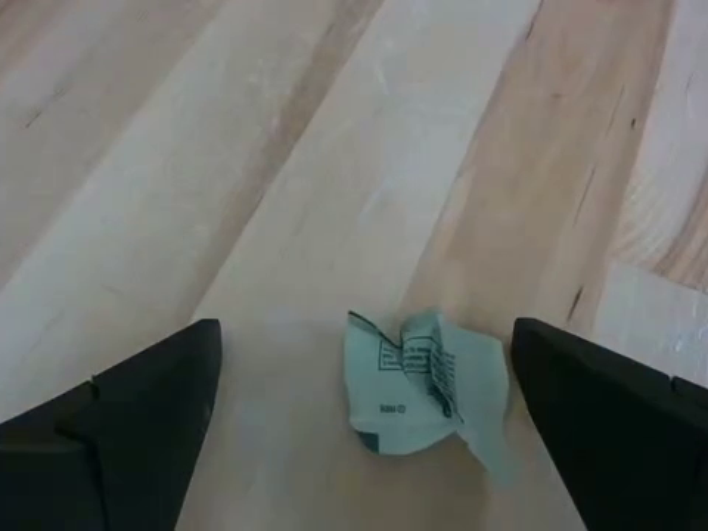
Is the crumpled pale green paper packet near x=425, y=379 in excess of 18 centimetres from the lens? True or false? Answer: false
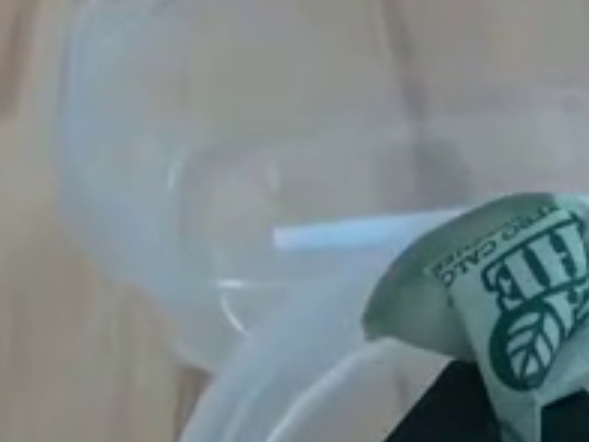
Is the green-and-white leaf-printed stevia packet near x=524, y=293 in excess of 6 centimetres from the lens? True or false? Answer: true
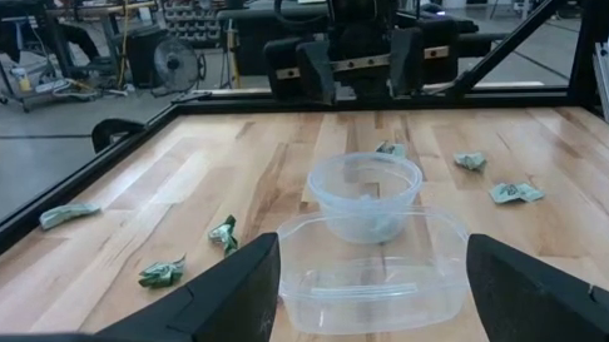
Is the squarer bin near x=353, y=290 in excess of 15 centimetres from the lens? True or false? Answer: true
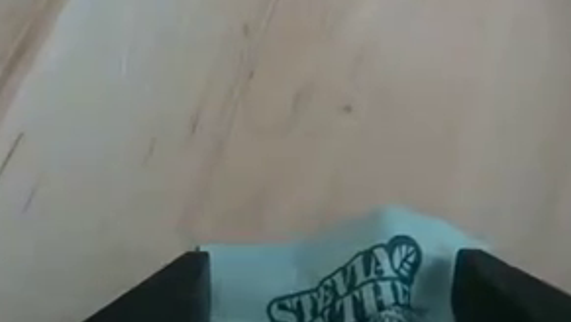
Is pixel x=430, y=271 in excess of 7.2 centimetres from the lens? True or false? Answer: true
